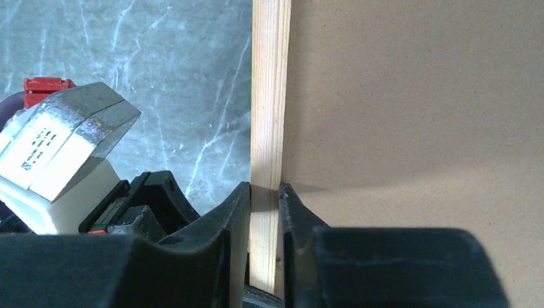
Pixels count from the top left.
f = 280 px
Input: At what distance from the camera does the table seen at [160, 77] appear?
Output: 29.7 cm.
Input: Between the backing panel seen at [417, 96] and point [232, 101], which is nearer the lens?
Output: The backing panel seen at [417, 96].
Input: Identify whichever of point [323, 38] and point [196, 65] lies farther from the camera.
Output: Point [196, 65].
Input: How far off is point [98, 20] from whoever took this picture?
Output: 29.3 cm.
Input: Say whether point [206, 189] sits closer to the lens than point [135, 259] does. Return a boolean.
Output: False
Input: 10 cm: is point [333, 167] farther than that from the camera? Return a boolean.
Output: True
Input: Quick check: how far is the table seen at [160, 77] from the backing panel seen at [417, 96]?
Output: 25.7 cm.
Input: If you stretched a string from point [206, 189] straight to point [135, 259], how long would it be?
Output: 30.9 cm.
